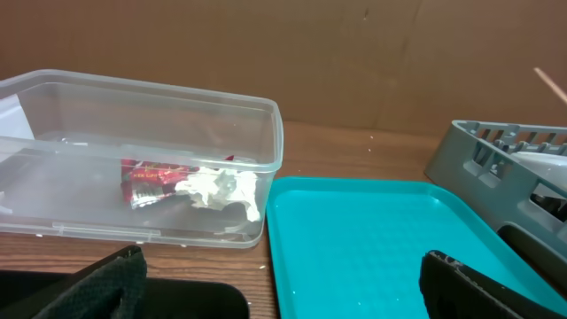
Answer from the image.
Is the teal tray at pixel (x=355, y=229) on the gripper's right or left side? Going by the photo, right.
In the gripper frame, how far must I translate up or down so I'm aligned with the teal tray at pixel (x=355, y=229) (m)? It's 0.16 meters down in the gripper's frame.
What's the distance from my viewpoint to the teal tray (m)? About 0.36 meters.
